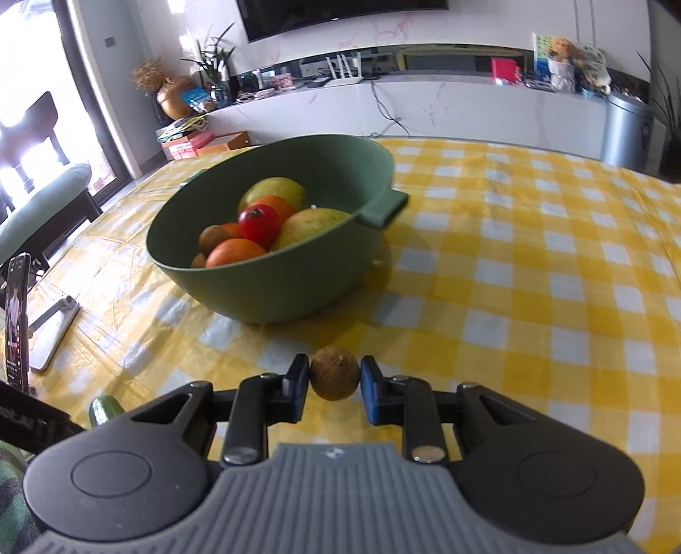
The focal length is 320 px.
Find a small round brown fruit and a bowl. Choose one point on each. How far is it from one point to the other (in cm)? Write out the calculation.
Small round brown fruit: at (335, 373), depth ≈ 13.2 cm
Bowl: at (273, 294), depth ≈ 18.0 cm
Difference across the image ≈ 4.8 cm
Depth difference = 18.0 − 13.2 = 4.8 cm
Total distance = √(difference across the image² + depth difference²) = √(4.8² + 4.8²) = 6.8 cm
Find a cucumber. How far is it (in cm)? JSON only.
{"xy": [102, 409], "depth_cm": 16.3}
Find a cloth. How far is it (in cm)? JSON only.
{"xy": [532, 264], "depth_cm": 22.1}
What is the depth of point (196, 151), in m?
1.866
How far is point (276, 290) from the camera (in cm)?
17.7
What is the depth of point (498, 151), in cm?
37.1
